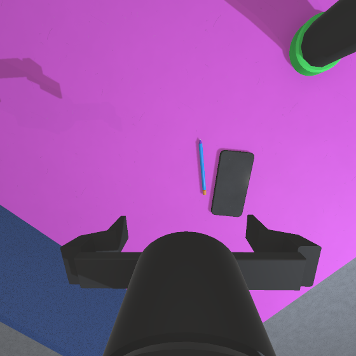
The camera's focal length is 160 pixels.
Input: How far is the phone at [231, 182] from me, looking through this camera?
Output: 35.5 cm
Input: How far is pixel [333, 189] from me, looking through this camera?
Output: 36.5 cm
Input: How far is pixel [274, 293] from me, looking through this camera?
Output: 44.1 cm
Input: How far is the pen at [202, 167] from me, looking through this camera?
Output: 34.7 cm
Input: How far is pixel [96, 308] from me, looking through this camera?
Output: 46.0 cm
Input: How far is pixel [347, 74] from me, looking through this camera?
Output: 30.6 cm
